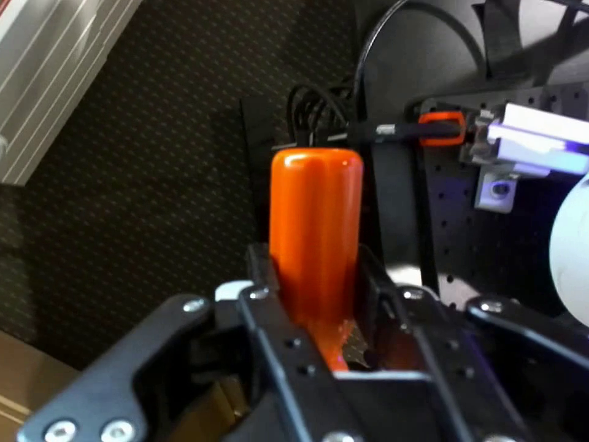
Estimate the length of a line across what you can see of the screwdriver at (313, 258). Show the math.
Actual span ≈ 2.8 cm
Edge pixels: (270, 256), (356, 260)
Span in the image = sqrt((356 - 270)^2 + (260 - 256)^2) = 86 px
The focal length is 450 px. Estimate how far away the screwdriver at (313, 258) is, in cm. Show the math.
Distance from the camera = focal length * actual span / span in the image = 450 * 2.8 / 86 = 14.7 cm
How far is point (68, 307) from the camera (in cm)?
104.0
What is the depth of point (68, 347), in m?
1.043
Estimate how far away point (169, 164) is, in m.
1.086
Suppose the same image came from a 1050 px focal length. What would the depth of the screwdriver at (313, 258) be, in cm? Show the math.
Distance from the camera = focal length * actual span / span in the image = 1050 * 2.8 / 86 = 34.2 cm
